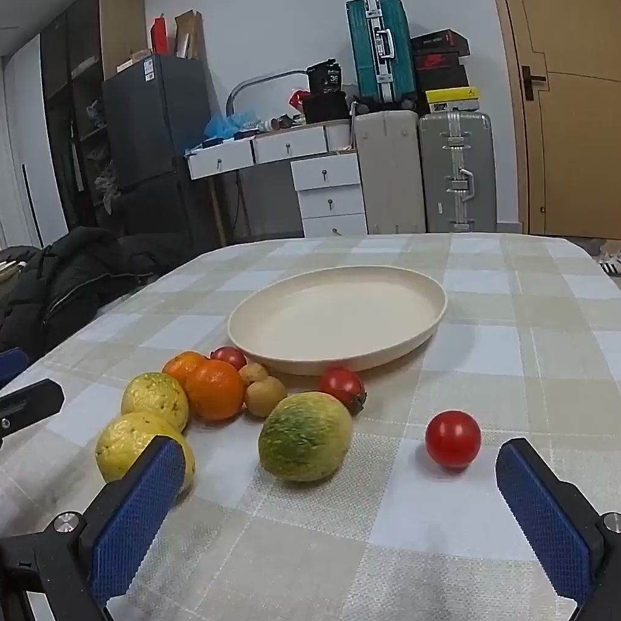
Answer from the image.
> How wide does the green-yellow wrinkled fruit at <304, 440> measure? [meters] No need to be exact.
Close to 0.04 m.
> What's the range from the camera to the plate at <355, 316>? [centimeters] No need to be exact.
Close to 36 cm.
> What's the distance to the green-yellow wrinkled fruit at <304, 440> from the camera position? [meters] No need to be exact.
The camera is 0.17 m from the green-yellow wrinkled fruit at <304, 440>.
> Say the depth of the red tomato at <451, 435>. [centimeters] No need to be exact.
It's about 18 cm away.
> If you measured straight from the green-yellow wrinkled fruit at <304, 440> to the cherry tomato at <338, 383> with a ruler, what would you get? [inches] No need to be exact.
Around 3 in, point to point.
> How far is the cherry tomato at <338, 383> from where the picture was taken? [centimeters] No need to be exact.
23 cm from the camera.
